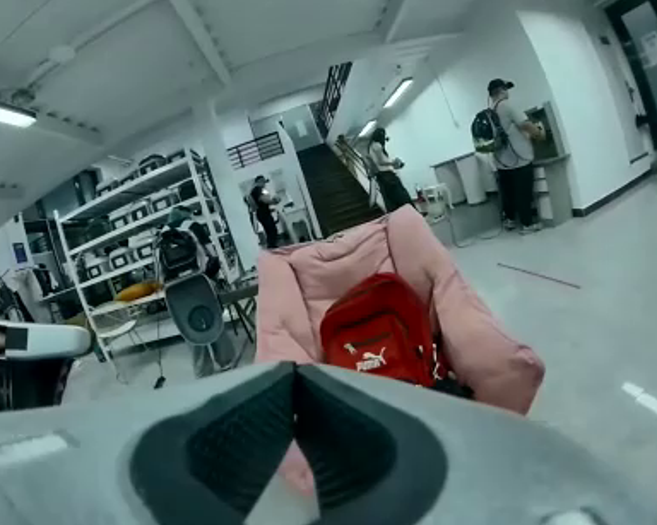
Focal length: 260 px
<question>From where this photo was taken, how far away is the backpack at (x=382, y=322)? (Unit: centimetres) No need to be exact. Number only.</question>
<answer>75</answer>
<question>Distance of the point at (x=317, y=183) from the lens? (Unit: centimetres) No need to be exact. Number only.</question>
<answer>554</answer>
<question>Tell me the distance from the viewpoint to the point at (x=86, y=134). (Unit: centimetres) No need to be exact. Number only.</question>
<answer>217</answer>
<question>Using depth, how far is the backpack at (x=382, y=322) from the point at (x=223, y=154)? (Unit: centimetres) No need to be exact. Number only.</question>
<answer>282</answer>
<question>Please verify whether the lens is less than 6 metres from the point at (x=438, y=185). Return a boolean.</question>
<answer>true</answer>
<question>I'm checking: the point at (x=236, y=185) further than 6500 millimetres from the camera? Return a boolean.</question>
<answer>false</answer>
